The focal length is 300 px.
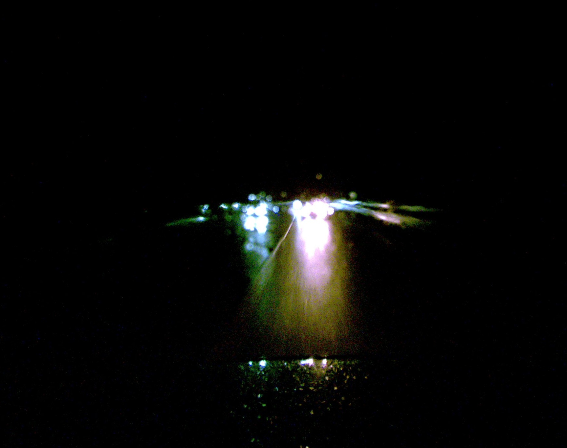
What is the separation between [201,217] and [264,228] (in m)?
13.7

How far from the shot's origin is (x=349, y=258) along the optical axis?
28.1ft

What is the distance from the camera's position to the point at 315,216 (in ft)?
89.8

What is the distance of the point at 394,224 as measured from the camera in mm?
12825

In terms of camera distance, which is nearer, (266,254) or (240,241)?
(266,254)

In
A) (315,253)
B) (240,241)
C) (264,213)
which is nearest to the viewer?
(315,253)

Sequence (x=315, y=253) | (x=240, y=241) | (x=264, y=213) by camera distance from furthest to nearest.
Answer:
(x=264, y=213) → (x=240, y=241) → (x=315, y=253)

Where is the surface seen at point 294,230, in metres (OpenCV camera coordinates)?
(0.60, 0.36, 16.84)

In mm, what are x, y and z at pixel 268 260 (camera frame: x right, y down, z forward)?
(-447, 1057, 8843)

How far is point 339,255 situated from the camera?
925 cm

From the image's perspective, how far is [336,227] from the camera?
17.5 metres

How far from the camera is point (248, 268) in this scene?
7.95m

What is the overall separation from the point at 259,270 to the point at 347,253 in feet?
10.4

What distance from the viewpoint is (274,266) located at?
7982 millimetres

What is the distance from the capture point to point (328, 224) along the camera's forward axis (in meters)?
20.3

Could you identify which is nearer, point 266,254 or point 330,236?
point 266,254

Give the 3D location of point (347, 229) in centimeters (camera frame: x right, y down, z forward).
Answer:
(356, 28, 1659)

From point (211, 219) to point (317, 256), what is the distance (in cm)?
2654

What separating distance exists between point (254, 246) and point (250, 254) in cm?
172

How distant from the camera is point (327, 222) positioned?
2169cm

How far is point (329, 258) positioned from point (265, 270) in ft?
7.05

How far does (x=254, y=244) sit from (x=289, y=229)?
5432 millimetres

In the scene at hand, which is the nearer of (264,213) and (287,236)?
(287,236)
